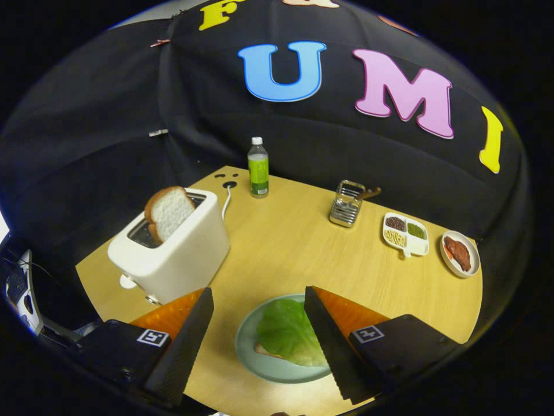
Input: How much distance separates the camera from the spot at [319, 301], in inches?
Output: About 4.6 inches from the camera.
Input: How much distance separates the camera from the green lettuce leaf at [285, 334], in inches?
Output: About 8.8 inches from the camera.
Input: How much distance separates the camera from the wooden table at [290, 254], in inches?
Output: About 16.6 inches from the camera.
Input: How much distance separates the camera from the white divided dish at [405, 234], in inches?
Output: About 17.8 inches from the camera.
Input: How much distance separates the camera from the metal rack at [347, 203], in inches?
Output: About 19.3 inches from the camera.
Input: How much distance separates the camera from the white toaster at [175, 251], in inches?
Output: About 8.7 inches from the camera.
